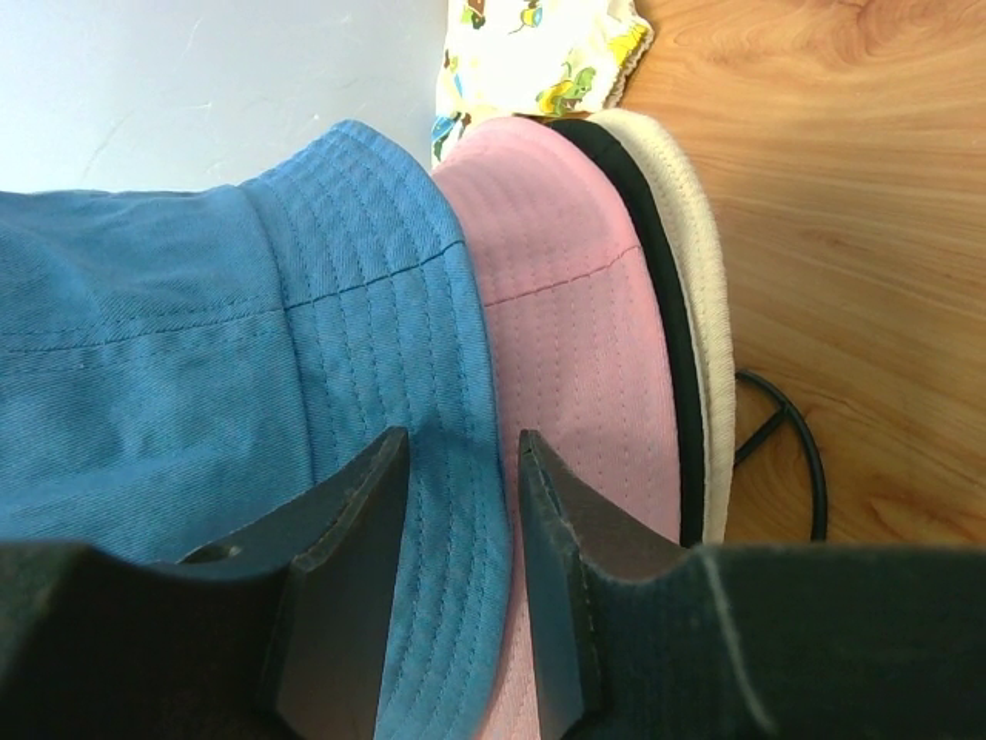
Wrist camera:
Counting pixel columns from the left edge, does the blue hat at (207, 347) sit in a higher-numbered column than the pink hat at (573, 319)?

No.

If a visual-servo error is the pink hat at (573, 319)'s pixel position minus the blue hat at (207, 347)'s, does the x part of that error point right or left?

Right.

